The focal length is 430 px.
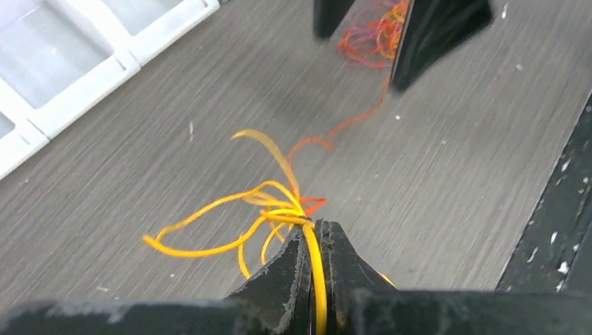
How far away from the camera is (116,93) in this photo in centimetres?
51.3

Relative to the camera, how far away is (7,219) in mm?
459

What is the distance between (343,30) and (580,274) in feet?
1.317

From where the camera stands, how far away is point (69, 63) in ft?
1.711

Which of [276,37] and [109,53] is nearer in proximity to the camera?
[109,53]

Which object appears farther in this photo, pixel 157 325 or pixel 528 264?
pixel 528 264

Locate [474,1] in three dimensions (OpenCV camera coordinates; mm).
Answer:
(114, -106, 267)

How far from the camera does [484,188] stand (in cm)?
48.4

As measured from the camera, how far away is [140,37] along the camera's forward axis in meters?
0.484

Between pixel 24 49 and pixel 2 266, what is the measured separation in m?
0.252

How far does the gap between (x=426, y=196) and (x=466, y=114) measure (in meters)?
0.124

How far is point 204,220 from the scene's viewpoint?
1.519 ft

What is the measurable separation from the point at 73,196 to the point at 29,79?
155 mm

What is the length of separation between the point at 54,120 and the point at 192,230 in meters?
0.180

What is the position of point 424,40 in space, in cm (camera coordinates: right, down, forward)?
(8.2, -8.1, 26.9)

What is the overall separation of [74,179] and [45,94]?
0.365ft

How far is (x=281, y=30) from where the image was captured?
0.551 m

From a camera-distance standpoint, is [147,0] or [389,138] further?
[147,0]

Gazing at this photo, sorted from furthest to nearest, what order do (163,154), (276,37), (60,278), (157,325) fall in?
(276,37) > (163,154) > (60,278) > (157,325)

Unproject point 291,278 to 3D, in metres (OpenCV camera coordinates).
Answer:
(-0.001, 0.023, 0.090)

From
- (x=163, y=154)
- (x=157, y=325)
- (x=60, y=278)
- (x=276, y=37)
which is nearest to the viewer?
(x=157, y=325)

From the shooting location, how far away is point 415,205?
0.475 metres

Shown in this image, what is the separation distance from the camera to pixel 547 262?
455 millimetres
